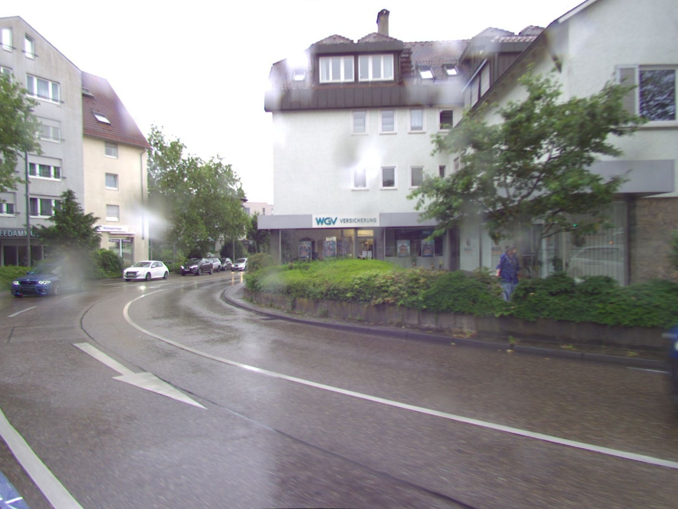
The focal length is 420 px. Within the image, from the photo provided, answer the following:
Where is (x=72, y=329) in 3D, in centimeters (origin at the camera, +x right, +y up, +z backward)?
(-644, -176, -985)

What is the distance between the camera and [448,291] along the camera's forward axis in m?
8.34

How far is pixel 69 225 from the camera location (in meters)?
25.6

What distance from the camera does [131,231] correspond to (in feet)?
121

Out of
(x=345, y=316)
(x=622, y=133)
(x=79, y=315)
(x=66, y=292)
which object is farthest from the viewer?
(x=66, y=292)

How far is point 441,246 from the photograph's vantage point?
2632cm

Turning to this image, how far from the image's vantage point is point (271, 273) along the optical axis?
54.7ft

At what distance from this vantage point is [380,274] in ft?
37.7

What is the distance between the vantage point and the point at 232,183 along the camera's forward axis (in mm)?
52067

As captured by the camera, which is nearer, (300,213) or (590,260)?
(590,260)

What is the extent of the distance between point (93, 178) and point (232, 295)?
73.6 feet

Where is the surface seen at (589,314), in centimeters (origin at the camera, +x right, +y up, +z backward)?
(392, -91, -689)

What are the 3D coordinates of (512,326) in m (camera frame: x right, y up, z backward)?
(3.02, -1.23, -7.62)

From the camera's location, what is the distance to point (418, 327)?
8.82 m

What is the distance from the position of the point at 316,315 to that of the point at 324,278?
1445 millimetres

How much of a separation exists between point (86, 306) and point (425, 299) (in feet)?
42.5

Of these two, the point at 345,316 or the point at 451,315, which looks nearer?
the point at 451,315

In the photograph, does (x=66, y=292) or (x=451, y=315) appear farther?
(x=66, y=292)

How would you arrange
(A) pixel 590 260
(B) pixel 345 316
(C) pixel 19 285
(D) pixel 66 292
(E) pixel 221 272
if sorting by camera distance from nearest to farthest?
(B) pixel 345 316 → (A) pixel 590 260 → (C) pixel 19 285 → (D) pixel 66 292 → (E) pixel 221 272

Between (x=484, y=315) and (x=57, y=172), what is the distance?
106 ft

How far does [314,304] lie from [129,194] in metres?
31.7

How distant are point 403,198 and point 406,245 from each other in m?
2.30

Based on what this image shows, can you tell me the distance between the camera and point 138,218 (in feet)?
123
